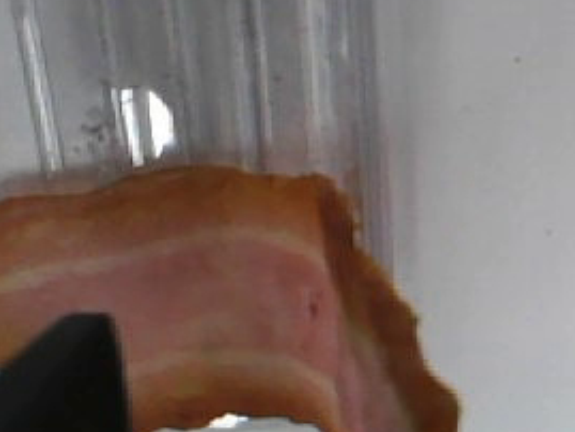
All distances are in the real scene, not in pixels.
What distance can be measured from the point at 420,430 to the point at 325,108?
0.08 meters

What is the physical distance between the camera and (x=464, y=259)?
18.1cm

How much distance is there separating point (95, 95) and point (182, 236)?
0.03 m

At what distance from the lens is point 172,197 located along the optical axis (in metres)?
0.17

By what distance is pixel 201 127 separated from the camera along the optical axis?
6.68 inches

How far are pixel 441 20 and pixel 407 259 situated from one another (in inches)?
1.70

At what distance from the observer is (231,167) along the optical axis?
0.563 ft

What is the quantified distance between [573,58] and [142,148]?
0.07 meters

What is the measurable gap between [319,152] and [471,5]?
0.03 m

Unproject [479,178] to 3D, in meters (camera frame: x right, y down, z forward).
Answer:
(0.032, -0.006, 0.174)

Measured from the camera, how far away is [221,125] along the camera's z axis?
16.9cm

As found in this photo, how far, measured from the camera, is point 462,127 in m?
0.17

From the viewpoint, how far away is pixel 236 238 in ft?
0.56

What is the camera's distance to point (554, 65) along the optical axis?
0.17 metres

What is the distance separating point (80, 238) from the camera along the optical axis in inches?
6.79

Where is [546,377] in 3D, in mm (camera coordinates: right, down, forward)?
(47, 29, 192)

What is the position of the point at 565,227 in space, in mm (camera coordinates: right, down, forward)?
(47, 2, 178)
